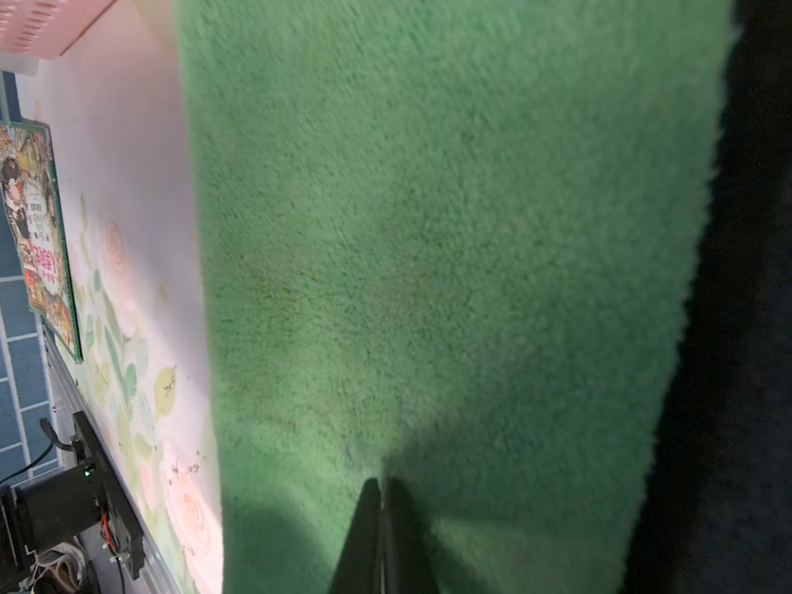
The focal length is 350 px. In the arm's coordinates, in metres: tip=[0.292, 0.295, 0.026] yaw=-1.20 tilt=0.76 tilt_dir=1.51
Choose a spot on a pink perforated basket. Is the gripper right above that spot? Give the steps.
Pink perforated basket: at (22, 8)
Where the gripper would land: (387, 478)
Gap right in the picture ≈ -0.218 m
Gap up in the picture ≈ 0.167 m
Picture right, in the arm's axes = (cos(yaw), sin(yaw)) = (cos(-1.20), sin(-1.20)) = (0.362, -0.932)
Picture up, in the arm's axes = (-sin(yaw), cos(yaw)) = (0.932, 0.362)
Move = gap right · picture right + gap up · picture up = -0.218 · (0.362, -0.932) + 0.167 · (0.932, 0.362) = (0.077, 0.264) m
Goal = tip + move = (0.292, 0.295) + (0.077, 0.264) = (0.369, 0.559) m
Length of the move = √(0.077² + 0.264²) = 0.275 m
Lined up (within 0.02 m)? 0.275 ≥ 0.02, so no
